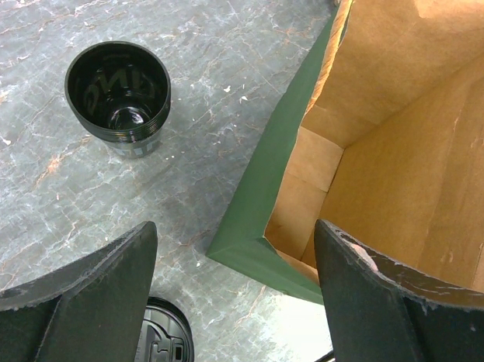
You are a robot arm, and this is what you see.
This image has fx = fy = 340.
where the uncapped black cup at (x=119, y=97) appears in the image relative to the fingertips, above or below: above
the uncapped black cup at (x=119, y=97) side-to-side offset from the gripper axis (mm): left: 128
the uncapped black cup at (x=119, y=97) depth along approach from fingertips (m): 0.231
